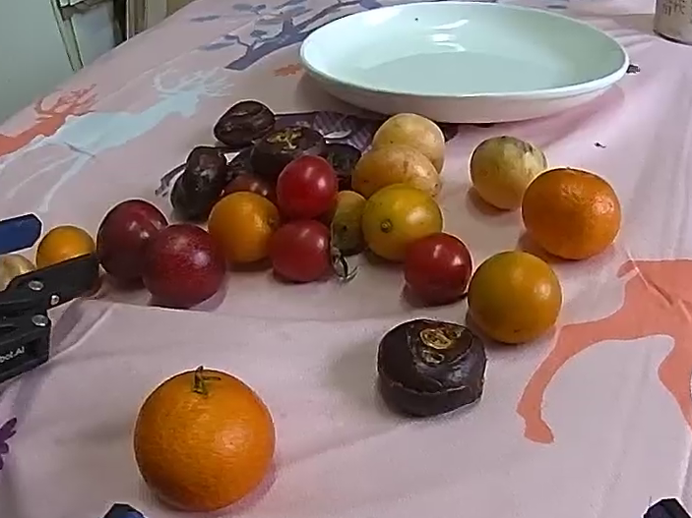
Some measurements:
<question>Would the claim 'the dark fruit @ <431, 362> sits to the left of the large orange mandarin @ <201, 432> from the camera's view' be accurate?</question>
<answer>no</answer>
<question>If a portrait-mode effect kept the foreground crisp and blurred the background, which of the pale yellow fruit @ <507, 162> or the large orange mandarin @ <201, 432> would end up blurrier?</question>
<answer>the pale yellow fruit</answer>
<question>Suppose the robot is aiming for the dark fruit @ <431, 362> but is positioned above the large orange mandarin @ <201, 432> by mistake. To fix this, should it move right or left?</question>
<answer>right</answer>
